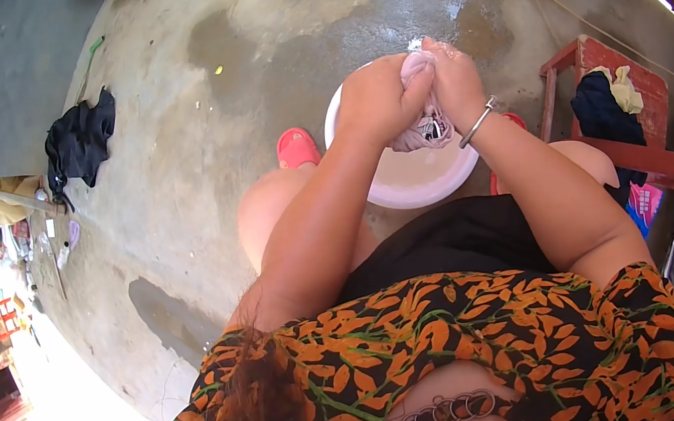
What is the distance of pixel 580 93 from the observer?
0.390 meters

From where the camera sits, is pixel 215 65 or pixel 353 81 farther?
pixel 215 65

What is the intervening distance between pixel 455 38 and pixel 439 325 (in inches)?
31.48

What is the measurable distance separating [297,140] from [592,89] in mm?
676

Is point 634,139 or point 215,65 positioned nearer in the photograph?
point 634,139

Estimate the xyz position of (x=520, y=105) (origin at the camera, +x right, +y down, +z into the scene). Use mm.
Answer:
(493, -293, 703)

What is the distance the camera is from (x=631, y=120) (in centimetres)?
33.0

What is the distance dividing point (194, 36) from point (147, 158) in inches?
17.30

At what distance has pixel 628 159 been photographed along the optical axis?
12.03 inches

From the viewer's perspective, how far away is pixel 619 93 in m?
0.348

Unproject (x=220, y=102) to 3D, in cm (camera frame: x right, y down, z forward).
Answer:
(-36.9, -32.0, 86.0)

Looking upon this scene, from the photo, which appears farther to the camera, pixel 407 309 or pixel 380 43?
pixel 380 43

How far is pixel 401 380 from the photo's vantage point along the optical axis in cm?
18.0

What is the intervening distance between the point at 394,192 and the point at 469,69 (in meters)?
0.416

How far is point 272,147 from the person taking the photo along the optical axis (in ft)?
2.729

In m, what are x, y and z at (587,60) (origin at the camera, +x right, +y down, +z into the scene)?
(0.503, -0.318, 0.426)

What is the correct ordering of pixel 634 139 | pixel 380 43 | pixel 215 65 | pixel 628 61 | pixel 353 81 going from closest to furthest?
pixel 353 81
pixel 634 139
pixel 628 61
pixel 380 43
pixel 215 65

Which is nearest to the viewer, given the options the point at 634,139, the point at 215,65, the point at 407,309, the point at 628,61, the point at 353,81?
the point at 407,309

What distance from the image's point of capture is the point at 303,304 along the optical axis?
0.274 meters

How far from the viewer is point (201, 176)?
2.899 feet

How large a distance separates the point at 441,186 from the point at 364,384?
57.5cm

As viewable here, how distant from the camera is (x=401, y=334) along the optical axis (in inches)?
8.57

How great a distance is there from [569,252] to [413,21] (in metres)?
0.746
